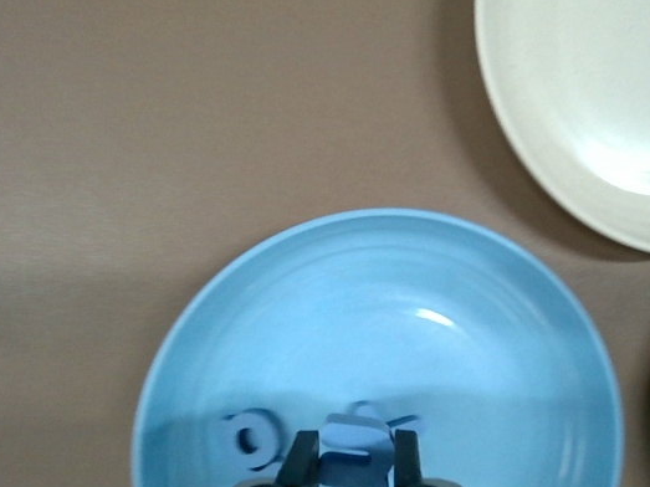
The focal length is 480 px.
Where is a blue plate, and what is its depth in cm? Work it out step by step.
Location: (377, 322)
Edge pixels: (134, 437), (606, 354)
Span in the image = √((606 - 134)² + (437 - 354)²) = 479 px
Physical span ≈ 19.1 cm
Depth = focal length · physical span / span in the image = 480 · 19.1 / 479 = 19.1 cm
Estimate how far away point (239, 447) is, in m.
0.20
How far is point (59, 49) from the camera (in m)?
0.20
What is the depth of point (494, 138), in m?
0.22
